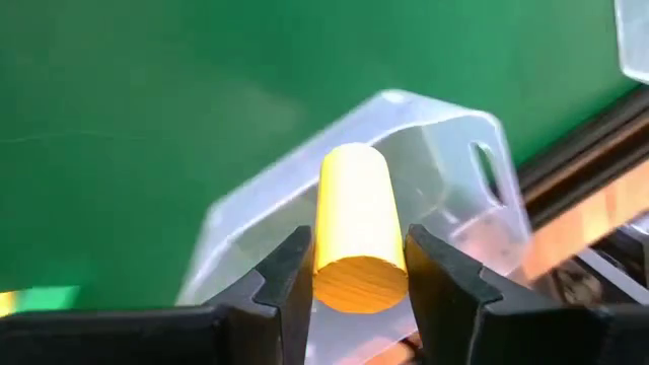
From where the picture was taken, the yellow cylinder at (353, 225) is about 102 mm away.
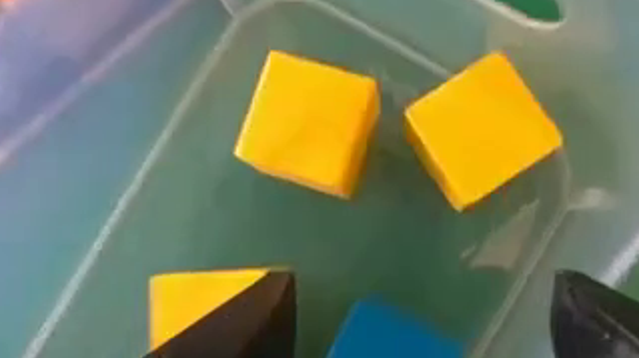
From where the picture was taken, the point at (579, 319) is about 91 mm away.
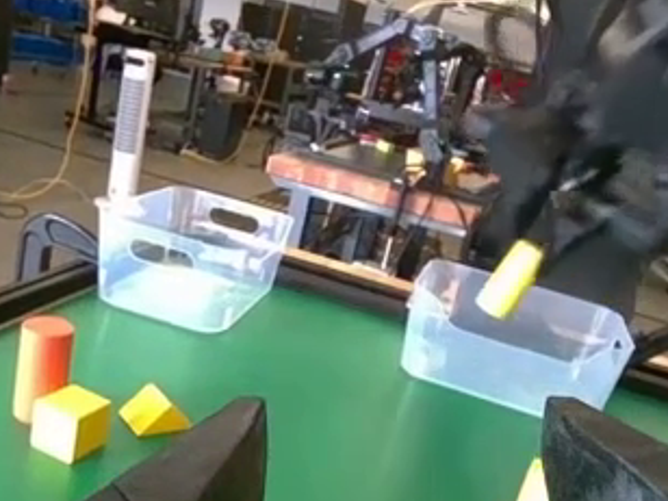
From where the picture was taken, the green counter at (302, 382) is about 565 mm away.
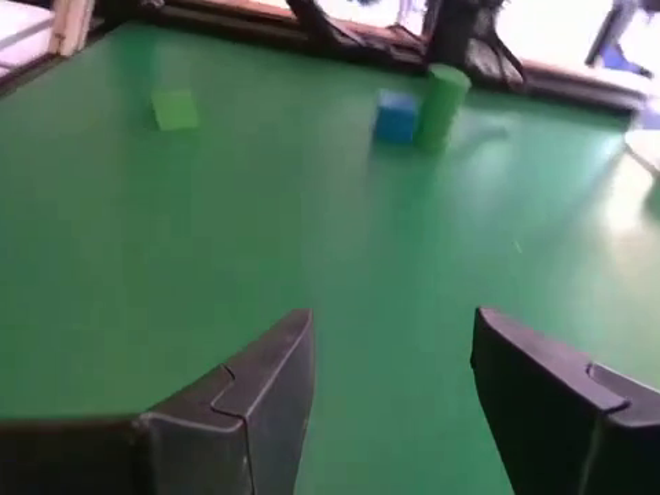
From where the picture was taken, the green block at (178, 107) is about 344 mm away.
